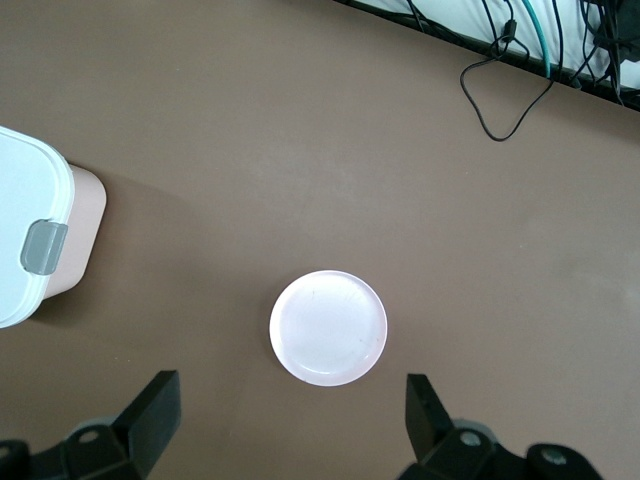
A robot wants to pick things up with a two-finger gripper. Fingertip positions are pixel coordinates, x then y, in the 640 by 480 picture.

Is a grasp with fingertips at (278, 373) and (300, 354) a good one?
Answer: Yes

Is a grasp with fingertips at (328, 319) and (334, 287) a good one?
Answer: No

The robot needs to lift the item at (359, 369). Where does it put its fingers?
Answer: [[265, 337], [288, 333]]

